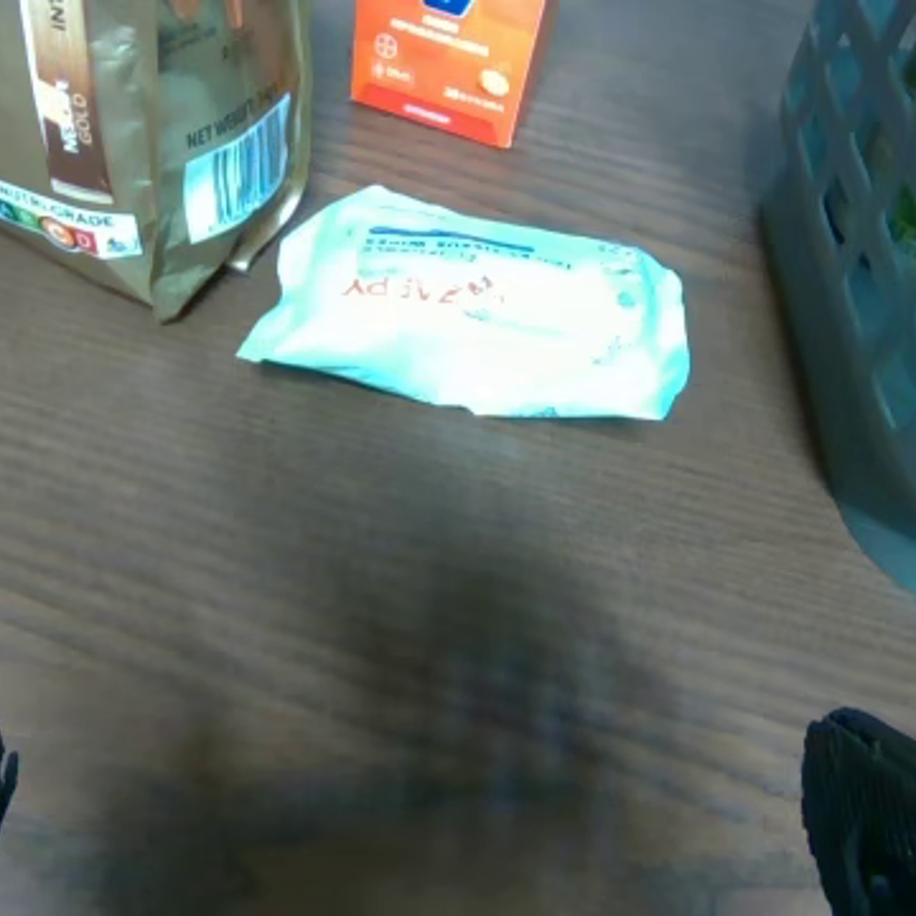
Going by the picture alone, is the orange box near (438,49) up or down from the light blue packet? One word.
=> up
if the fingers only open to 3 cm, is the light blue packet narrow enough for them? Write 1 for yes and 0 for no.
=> 0
